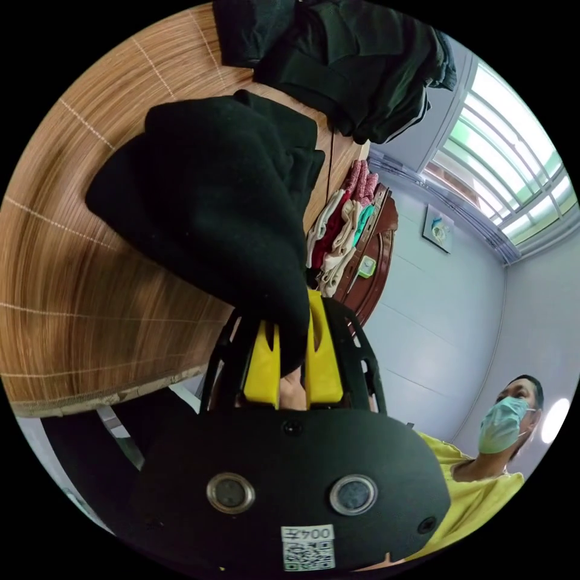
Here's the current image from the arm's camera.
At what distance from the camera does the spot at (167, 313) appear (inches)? 6 inches
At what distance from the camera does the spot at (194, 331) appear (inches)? 9 inches
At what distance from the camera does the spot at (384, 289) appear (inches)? 50 inches
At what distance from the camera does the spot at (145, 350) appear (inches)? 6 inches
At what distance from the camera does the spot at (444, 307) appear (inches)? 47 inches
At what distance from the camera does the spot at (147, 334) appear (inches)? 6 inches
